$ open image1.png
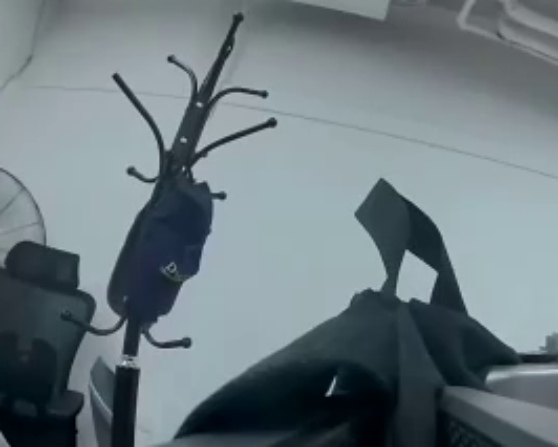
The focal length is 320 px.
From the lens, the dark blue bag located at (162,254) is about 0.62 metres away.
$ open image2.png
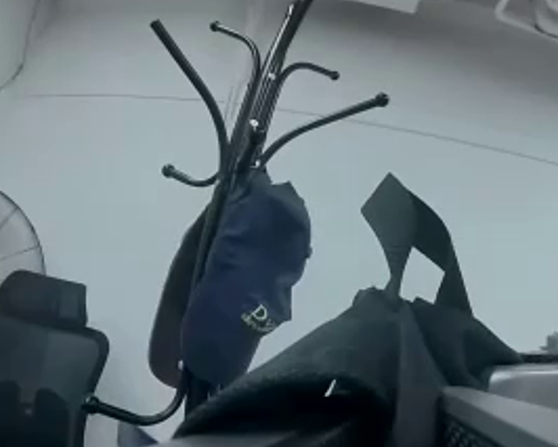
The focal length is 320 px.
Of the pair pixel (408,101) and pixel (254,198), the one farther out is pixel (408,101).
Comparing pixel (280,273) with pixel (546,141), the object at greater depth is pixel (546,141).
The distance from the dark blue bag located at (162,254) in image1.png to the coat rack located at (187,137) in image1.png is 0.25 metres.
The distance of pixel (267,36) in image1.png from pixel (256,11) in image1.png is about 0.25 metres.
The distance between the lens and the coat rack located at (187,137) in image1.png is 0.70 metres.
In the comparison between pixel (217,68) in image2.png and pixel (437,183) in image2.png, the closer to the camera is pixel (437,183) in image2.png.
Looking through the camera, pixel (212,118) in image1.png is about 1.82 metres away.
